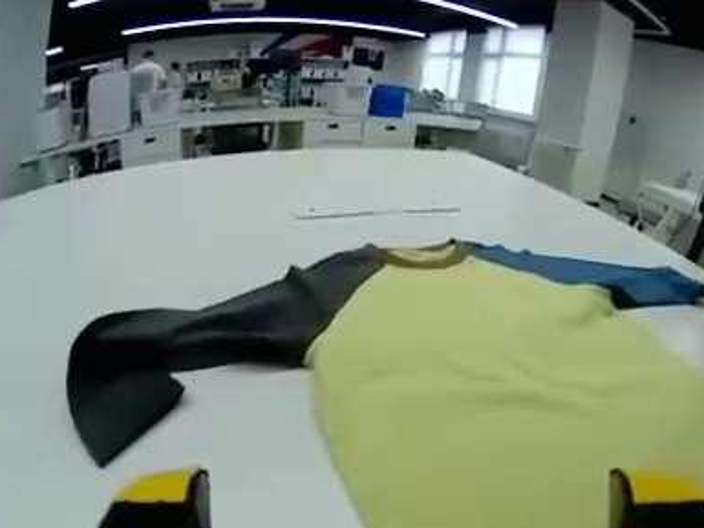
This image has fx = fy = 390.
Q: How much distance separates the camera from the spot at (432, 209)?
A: approx. 67.3 cm
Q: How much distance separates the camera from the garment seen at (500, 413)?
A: approx. 24.5 cm
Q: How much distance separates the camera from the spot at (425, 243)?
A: approx. 52.7 cm
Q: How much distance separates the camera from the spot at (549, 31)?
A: approx. 448.5 cm
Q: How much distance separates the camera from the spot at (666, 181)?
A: approx. 358.9 cm
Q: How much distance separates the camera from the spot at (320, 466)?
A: approx. 20.9 cm
